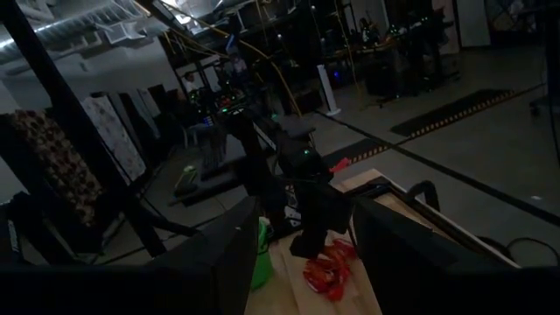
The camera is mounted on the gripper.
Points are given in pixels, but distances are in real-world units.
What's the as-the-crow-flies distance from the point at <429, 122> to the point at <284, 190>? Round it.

323 cm

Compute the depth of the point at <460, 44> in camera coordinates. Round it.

548 cm

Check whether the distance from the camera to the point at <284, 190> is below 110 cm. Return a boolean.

True

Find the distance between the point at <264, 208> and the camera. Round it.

86 cm

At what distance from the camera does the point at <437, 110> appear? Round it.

371 cm

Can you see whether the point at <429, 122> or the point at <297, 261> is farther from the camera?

The point at <429, 122>

